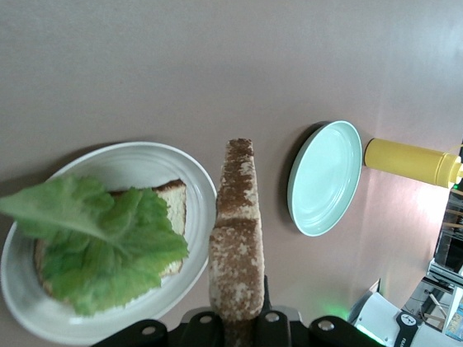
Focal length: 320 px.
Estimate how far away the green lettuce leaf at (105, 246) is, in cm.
26.9
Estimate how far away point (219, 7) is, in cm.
33.0
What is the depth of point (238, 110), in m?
0.385
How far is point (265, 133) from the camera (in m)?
0.430
